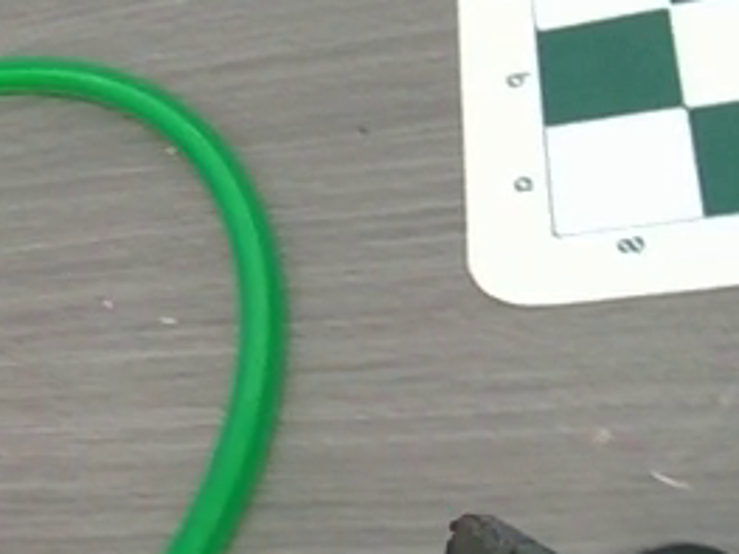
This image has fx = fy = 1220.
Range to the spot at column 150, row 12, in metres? approx. 0.430 metres
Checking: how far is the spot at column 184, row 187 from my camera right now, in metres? approx. 0.383 metres
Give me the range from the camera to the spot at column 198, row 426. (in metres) approx. 0.336 metres
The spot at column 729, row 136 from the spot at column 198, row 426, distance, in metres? approx. 0.161 metres
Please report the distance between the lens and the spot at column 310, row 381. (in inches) approx. 13.3 inches
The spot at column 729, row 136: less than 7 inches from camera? no
